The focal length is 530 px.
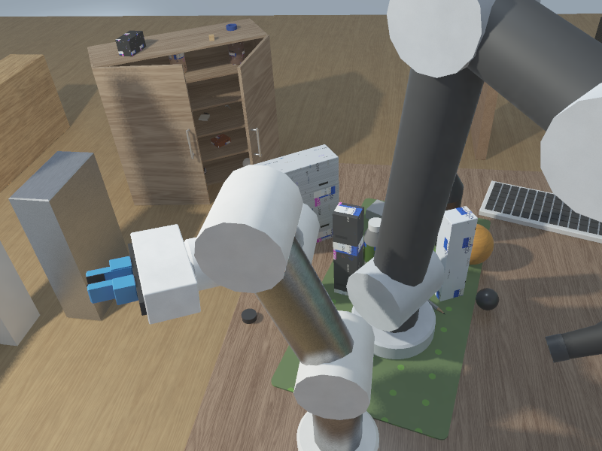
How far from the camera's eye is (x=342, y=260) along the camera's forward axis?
0.945 metres

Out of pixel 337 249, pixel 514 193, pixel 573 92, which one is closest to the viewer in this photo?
pixel 573 92

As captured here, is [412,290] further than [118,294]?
Yes

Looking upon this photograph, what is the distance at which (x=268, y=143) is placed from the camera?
2.682m

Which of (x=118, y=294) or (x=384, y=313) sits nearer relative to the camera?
(x=118, y=294)

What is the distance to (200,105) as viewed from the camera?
2.617 meters

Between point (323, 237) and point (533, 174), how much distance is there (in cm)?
56.2

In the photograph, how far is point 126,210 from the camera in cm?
272.7

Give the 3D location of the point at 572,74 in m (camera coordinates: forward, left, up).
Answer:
(0.442, -0.228, 0.128)

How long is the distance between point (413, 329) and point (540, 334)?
0.225 meters

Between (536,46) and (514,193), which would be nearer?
(536,46)

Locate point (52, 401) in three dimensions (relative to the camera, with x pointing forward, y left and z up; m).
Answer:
(1.844, 0.873, -0.617)

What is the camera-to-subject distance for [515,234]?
1.114 meters

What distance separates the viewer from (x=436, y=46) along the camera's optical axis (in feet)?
1.741

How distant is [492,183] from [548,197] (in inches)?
4.98

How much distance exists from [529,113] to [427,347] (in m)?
0.503

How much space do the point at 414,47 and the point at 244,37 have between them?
2101mm

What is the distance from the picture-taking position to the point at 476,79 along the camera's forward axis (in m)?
0.572

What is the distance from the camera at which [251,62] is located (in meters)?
2.324

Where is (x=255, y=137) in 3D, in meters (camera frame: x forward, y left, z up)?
(2.486, 0.216, 0.419)

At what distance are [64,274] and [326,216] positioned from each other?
4.307ft

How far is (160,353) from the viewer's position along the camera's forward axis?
198.1cm

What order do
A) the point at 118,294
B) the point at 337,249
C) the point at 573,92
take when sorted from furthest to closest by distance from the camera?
the point at 337,249 → the point at 118,294 → the point at 573,92
